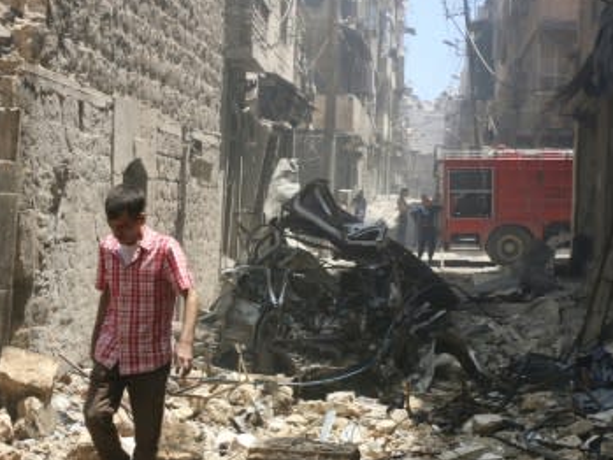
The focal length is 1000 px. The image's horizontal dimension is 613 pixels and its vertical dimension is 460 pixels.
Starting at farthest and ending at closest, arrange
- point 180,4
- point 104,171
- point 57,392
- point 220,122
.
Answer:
1. point 220,122
2. point 180,4
3. point 104,171
4. point 57,392

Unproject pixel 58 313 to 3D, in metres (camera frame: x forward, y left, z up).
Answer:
(8.13, 2.04, -0.69)

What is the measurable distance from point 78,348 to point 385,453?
3134mm

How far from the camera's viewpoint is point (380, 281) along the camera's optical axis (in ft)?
35.9

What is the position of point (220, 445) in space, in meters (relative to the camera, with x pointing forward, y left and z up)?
(7.02, 0.61, -1.53)

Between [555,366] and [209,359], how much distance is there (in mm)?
3452

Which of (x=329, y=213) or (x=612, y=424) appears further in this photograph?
(x=329, y=213)

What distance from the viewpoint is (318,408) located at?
838 cm

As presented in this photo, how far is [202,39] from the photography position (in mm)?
13331

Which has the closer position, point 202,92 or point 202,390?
point 202,390

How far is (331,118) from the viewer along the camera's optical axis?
109ft

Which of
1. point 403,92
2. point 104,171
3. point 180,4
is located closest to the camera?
point 104,171

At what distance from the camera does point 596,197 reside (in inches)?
643

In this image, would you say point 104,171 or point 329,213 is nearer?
point 104,171

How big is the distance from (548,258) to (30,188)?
12.4 metres

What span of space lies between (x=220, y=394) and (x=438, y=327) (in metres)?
2.62

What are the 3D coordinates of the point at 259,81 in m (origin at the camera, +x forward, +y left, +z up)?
(17.96, 0.85, 2.62)

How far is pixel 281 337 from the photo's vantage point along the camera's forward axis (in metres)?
10.1

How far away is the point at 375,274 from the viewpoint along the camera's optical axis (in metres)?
11.0

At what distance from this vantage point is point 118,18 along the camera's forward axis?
31.4ft

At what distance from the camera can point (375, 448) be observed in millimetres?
7025

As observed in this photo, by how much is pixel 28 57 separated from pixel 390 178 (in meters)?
56.3

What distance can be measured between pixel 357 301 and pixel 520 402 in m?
2.96
